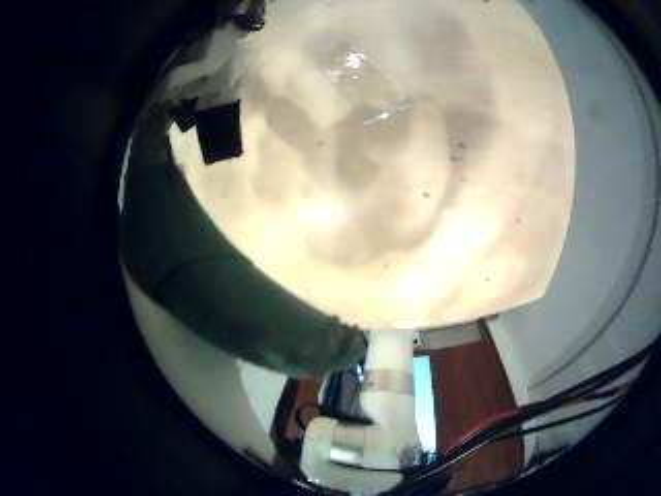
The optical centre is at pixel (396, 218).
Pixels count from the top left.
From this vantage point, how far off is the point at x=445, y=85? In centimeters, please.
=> 13.5
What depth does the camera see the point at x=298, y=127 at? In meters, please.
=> 0.156
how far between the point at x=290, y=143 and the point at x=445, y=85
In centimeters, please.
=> 20.2
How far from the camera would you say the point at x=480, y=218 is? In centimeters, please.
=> 18.4
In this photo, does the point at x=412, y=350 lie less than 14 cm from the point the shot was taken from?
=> No
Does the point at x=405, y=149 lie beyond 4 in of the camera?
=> Yes
